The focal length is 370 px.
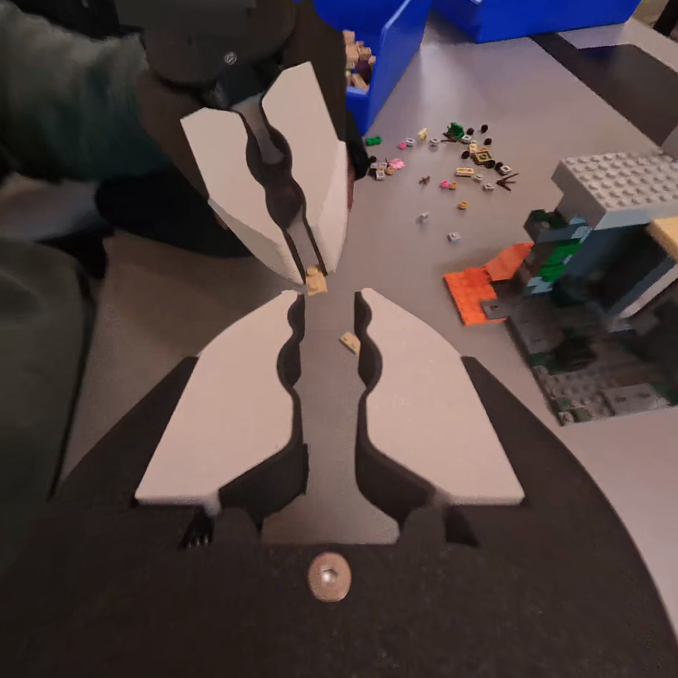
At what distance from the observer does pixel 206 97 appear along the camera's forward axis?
16.2cm

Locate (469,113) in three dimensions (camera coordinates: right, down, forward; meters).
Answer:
(0.153, -0.268, 0.425)

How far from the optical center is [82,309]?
26.1cm

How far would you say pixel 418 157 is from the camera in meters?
0.38

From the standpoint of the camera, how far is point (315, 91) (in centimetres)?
15.4

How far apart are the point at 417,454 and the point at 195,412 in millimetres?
47

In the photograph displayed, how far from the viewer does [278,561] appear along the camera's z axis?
0.05 meters

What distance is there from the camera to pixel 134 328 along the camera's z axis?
0.869 ft

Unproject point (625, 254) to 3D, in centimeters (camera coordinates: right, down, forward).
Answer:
(19.4, -5.8, 25.3)

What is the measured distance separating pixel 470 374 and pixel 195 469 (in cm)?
6.4

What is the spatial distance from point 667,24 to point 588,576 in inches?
112.03

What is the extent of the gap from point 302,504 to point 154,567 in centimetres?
16.8

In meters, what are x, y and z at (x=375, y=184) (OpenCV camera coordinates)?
(0.035, -0.152, 0.354)

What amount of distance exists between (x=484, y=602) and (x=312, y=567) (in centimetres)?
2.3

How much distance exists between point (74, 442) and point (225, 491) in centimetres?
21.6

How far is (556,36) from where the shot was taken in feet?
1.77

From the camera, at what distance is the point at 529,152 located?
15.14 inches

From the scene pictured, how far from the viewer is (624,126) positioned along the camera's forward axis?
1.352 feet
